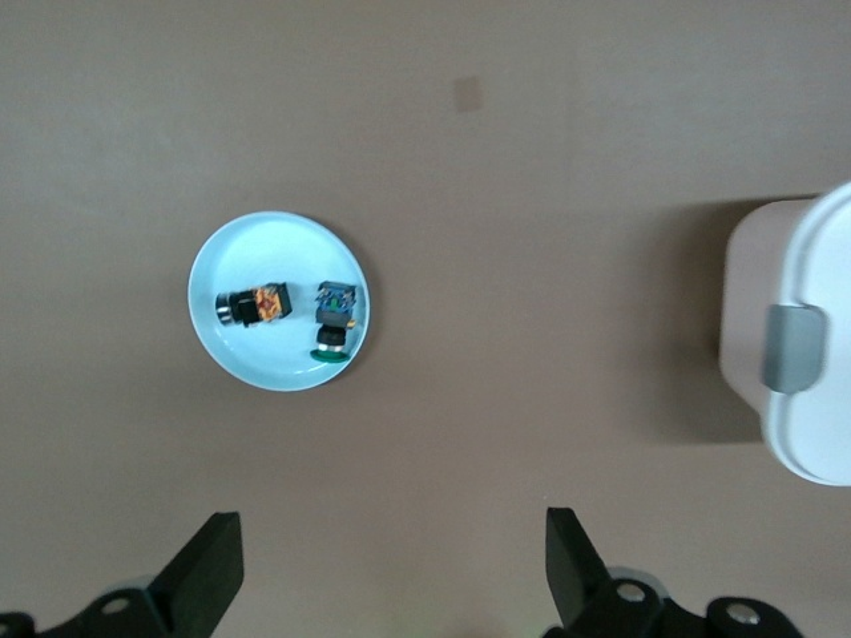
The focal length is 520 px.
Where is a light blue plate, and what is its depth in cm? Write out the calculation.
Location: (267, 245)
Endpoints: (188, 301), (367, 301)
Apparent size = 367 - 188 = 179 px
Real size: about 18.2 cm
Depth = focal length * real size / apparent size = 520 * 18.2 / 179 = 52.9 cm
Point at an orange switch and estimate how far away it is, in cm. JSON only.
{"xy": [255, 306], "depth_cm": 50.8}
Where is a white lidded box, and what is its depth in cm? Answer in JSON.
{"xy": [802, 348], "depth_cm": 36.6}
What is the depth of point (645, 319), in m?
0.52
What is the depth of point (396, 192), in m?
0.50
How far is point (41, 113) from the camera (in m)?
0.50
